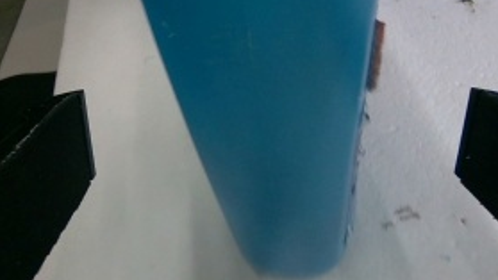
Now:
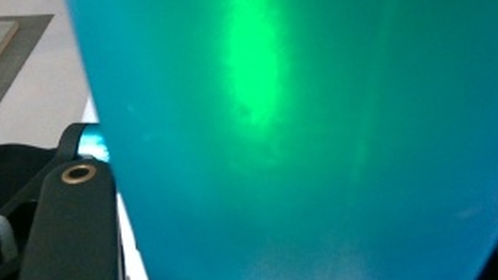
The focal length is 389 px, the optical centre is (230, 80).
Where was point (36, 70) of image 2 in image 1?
[22, 47]
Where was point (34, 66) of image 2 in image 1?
[19, 44]
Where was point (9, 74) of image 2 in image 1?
out of view
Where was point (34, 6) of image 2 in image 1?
out of view
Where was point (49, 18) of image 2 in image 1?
out of view
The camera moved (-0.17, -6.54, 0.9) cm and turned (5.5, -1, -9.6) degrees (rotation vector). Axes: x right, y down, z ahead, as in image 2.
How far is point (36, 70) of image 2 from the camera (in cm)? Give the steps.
Match in image 1: (22, 47)
Lens distortion: small
Without the rotation = (22, 47) rotated by (-5.5, 1, 9.6) degrees = (37, 51)
Shift in y = 51 − 70 = -19 px
Pixels from centre = 51 − 80 = -29 px
Depth = (focal length × move down − pixels from centre × move ahead) ÷ shift = (389 × (-6.54) − (-29) × 0.9) ÷ (-19) = (-2544.06 − (-26.1)) ÷ (-19) = -2517.96 ÷ (-19) = 132.5 cm
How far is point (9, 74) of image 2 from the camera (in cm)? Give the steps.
Match in image 1: out of view, so can't triangulate
Estimated depth ≈ 132.6 cm
